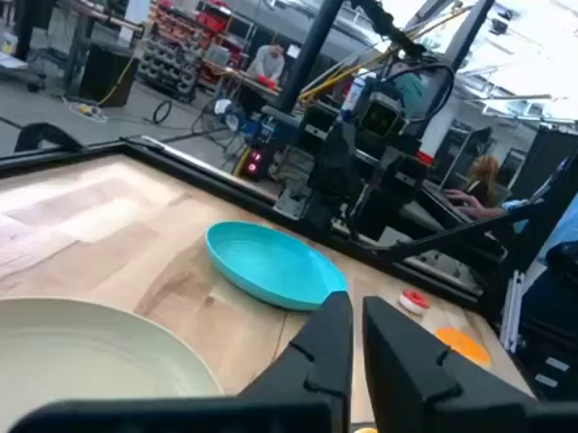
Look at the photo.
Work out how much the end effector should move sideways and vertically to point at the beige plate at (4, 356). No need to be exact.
The offset is 19 cm to the left and 9 cm down.
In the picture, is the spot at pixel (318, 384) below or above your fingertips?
The spot at pixel (318, 384) appears below the fingertips in the picture.
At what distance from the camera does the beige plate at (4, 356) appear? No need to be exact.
Around 24 cm.
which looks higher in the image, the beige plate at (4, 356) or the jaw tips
In the image, the jaw tips appear higher than the beige plate at (4, 356).
